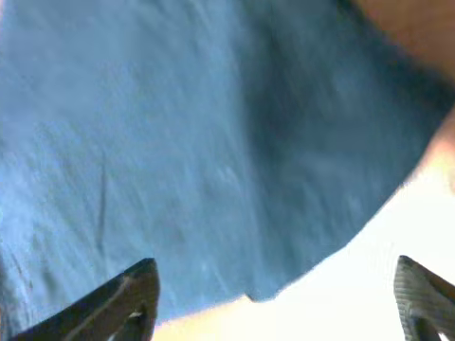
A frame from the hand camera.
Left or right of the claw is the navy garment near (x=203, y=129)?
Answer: left
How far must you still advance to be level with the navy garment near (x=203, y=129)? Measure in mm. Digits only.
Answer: 108
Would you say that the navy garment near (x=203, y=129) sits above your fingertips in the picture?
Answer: yes
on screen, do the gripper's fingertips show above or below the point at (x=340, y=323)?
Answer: above
